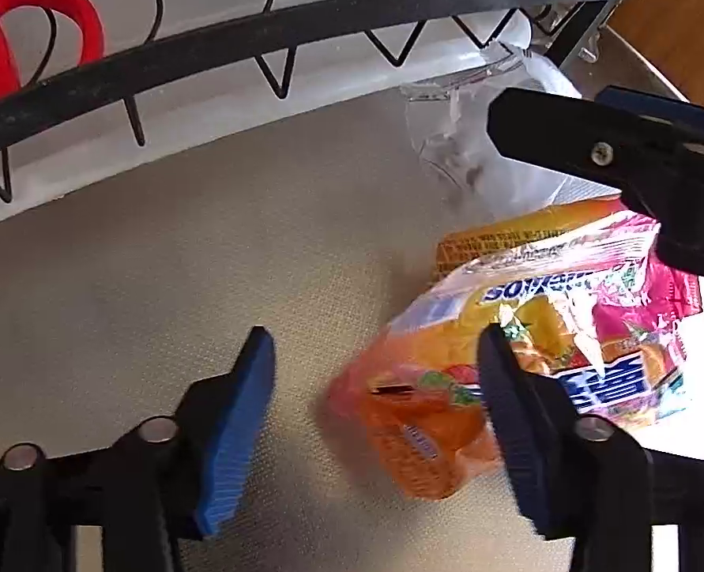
Q1. For the spot at (329, 344) and the spot at (694, 186), how much farther from the camera is the first?
A1. 79 millimetres

Q2. For the spot at (363, 439) and the spot at (182, 84), how much farther from the camera is the first?
A2. 22 millimetres

Q3. How far from the camera would you say the spot at (619, 241) is?
A3. 146 millimetres

Q4. Estimate the distance that separates the spot at (250, 304) and the spot at (182, 84).
A4. 66 millimetres

Q5. So how far away from us is the spot at (240, 238) in this picture?
A5. 150 millimetres

